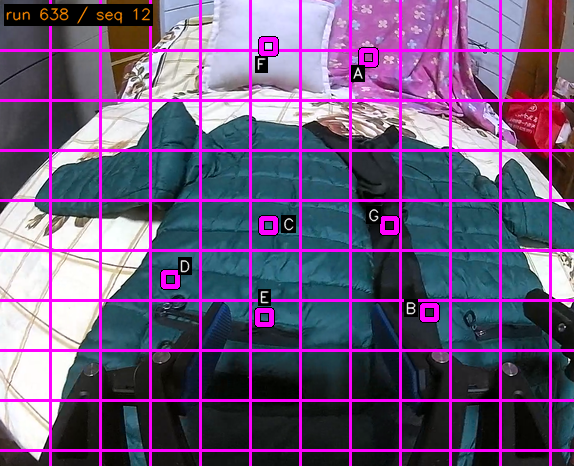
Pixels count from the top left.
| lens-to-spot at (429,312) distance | 18.0 cm |
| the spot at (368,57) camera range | 80.9 cm |
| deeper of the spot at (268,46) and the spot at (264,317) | the spot at (268,46) |
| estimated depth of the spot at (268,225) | 24.3 cm |
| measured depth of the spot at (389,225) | 25.1 cm |
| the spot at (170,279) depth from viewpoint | 19.6 cm |
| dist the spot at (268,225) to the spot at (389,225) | 12.4 cm |
